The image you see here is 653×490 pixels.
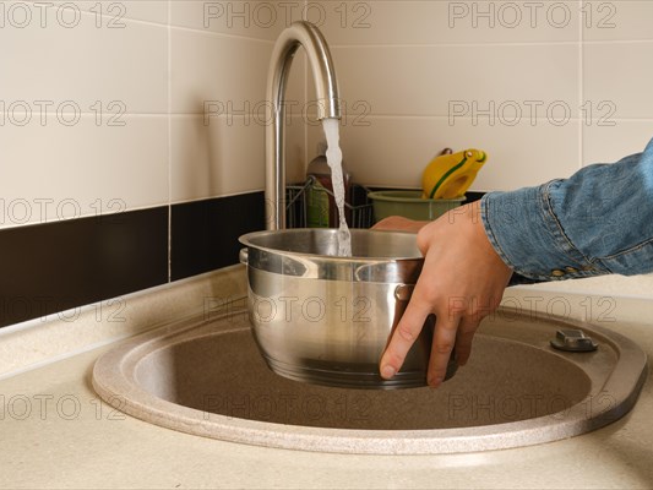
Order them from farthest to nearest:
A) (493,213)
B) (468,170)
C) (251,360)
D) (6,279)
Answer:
(468,170), (251,360), (6,279), (493,213)

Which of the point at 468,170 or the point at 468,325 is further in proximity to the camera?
the point at 468,170

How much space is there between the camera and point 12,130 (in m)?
1.08

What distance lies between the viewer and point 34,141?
3.66 feet

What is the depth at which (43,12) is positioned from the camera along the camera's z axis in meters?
1.12

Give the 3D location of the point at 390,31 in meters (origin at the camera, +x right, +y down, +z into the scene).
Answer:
(0.11, -0.38, 1.69)

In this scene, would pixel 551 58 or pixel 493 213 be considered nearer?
pixel 493 213

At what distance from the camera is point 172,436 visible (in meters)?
0.91

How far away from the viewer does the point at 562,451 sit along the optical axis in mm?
884

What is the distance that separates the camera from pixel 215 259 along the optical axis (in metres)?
1.51

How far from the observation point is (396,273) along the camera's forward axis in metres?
1.01

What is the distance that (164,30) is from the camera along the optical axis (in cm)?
136

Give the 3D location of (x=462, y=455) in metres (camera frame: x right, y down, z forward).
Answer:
(0.13, 0.19, 0.87)

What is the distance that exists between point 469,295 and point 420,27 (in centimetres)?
83

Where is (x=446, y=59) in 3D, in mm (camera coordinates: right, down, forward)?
(211, -326, 1660)

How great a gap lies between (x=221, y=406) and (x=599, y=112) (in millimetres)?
788

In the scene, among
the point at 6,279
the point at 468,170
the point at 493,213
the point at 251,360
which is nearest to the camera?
the point at 493,213

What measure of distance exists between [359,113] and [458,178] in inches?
9.7

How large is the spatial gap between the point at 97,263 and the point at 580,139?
32.6 inches

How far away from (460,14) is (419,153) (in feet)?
0.83

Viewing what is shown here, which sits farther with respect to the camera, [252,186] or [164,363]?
[252,186]

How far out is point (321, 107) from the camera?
4.02ft

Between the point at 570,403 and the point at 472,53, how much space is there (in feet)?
2.32
